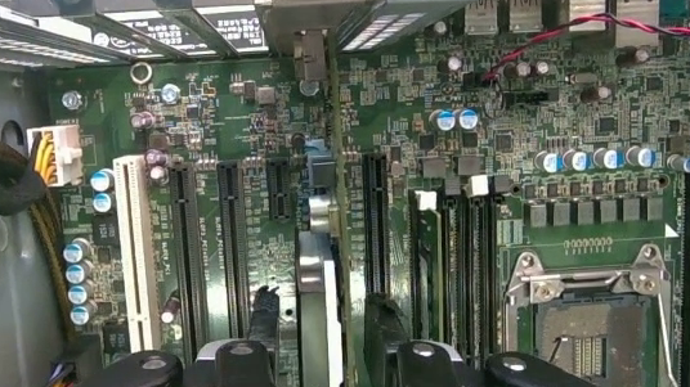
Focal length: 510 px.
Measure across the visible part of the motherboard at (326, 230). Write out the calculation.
Real span ≈ 27.3 cm
Edge pixels: (65, 255), (687, 196)
Span in the image = √((687 − 65)² + (255 − 196)²) = 625 px
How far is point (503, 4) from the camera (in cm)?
20.0
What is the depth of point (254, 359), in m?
0.105
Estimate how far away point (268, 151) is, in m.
0.218
